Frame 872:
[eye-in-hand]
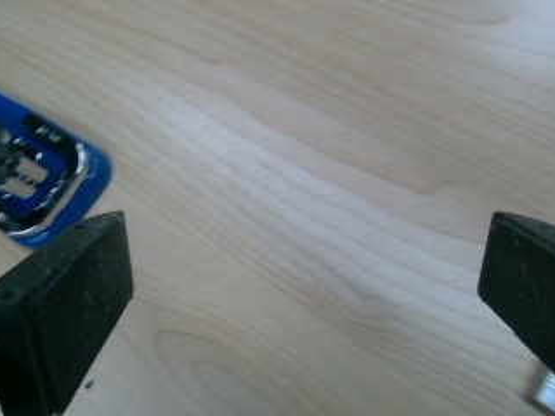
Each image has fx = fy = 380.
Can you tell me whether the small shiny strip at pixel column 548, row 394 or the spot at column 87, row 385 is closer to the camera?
The small shiny strip at pixel column 548, row 394

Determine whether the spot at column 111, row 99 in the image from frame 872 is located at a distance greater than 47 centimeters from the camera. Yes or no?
No

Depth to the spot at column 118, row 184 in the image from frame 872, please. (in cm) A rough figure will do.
19 centimeters

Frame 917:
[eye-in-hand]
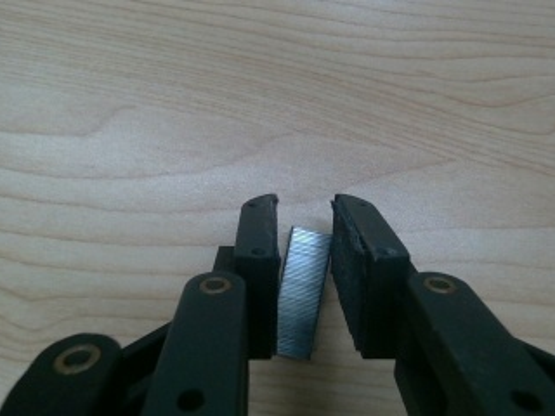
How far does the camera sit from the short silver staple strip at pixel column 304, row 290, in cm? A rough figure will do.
11 centimeters

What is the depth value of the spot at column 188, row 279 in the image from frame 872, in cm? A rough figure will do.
17 centimeters

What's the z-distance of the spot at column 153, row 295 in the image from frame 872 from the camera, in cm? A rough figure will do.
17 centimeters

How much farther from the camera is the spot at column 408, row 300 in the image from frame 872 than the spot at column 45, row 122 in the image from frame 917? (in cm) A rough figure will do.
4 centimeters

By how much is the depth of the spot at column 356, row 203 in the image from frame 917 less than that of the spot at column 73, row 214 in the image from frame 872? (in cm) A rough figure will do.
8 centimeters

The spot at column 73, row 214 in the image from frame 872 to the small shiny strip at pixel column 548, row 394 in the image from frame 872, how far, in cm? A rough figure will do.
21 centimeters

